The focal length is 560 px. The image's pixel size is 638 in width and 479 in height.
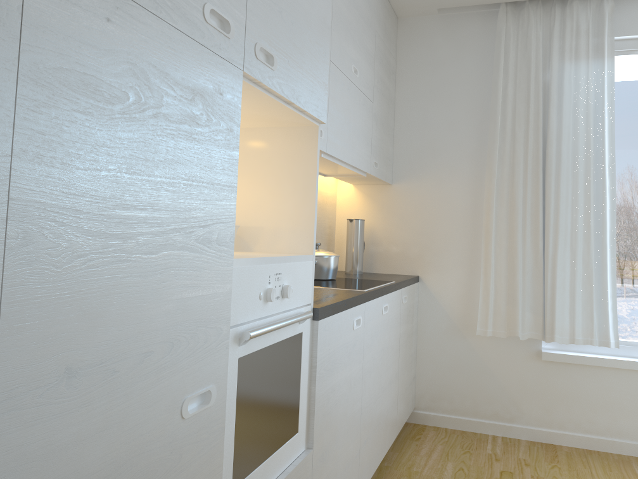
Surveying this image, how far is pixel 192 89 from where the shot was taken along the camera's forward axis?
3.50 feet

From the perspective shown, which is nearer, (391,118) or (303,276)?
(303,276)

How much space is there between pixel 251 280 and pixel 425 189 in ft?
8.23

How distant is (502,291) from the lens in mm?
3468

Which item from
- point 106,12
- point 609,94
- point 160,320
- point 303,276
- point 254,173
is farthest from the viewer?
point 609,94

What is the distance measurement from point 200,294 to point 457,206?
2.77 m

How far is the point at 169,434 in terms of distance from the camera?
1.06 m

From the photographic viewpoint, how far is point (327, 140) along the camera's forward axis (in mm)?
2459

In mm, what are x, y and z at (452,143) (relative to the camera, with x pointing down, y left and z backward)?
(-630, -874, -3651)

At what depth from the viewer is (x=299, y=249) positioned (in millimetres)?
1831

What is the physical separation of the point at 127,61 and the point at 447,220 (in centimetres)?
300

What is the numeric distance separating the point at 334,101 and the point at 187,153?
1582mm

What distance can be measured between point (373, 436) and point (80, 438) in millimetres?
1981

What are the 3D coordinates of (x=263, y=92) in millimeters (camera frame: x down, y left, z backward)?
(-375, 143, -1414)

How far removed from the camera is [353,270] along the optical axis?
3.63 metres

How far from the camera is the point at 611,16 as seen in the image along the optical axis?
3322 mm

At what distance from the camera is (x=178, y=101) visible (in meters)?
1.02

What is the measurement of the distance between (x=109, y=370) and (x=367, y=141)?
2422 mm

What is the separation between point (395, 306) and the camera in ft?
9.84

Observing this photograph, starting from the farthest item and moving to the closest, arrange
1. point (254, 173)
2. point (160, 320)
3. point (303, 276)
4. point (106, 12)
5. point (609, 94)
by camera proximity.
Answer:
point (609, 94), point (254, 173), point (303, 276), point (160, 320), point (106, 12)

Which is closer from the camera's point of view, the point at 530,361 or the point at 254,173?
the point at 254,173

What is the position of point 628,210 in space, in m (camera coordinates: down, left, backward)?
(-0.18, -1.88, -3.39)

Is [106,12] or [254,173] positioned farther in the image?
[254,173]
